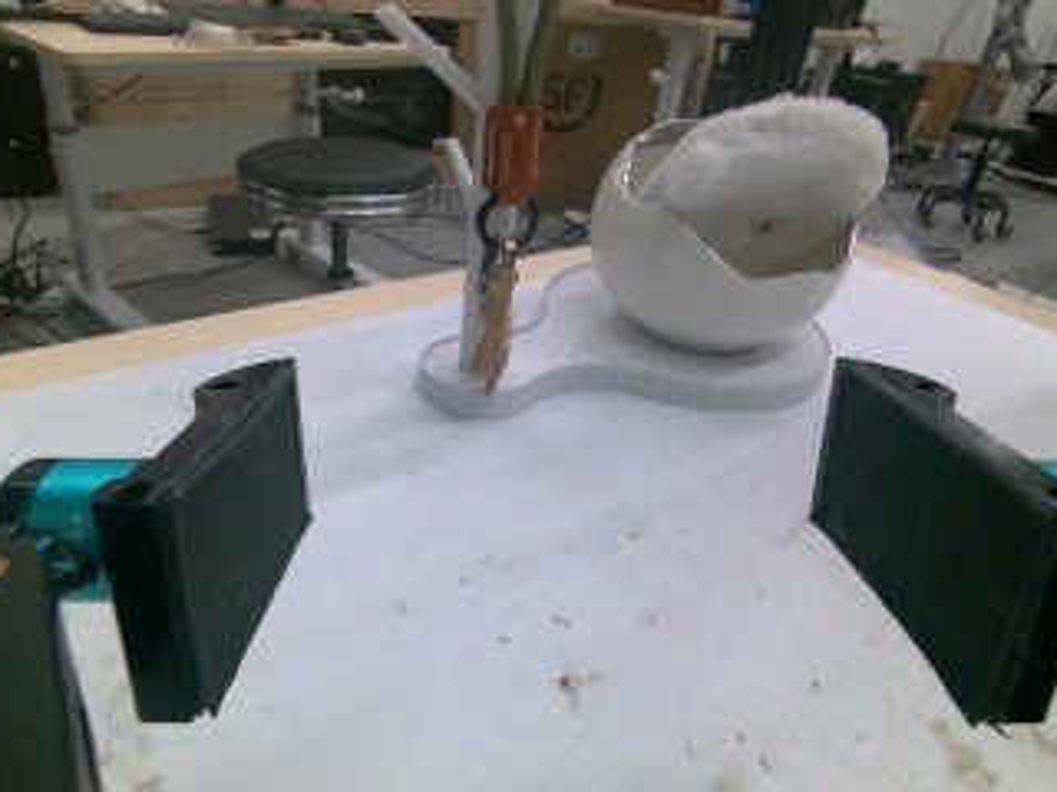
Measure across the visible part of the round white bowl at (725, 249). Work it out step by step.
Physical size ≈ 12.5 cm
Edge pixels: (602, 183), (810, 317)
Size in the image = √((810 − 602)² + (317 − 183)²) = 247 px
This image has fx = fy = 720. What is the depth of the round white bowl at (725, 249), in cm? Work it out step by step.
Distance = focal length × physical size / size in the image = 720 × 12.5 / 247 = 36.4 cm
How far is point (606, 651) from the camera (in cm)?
22.6
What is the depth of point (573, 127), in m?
2.470
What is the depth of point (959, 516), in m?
0.077
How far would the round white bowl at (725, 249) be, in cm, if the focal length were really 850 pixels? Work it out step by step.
Distance = focal length × physical size / size in the image = 850 × 12.5 / 247 = 43.0 cm
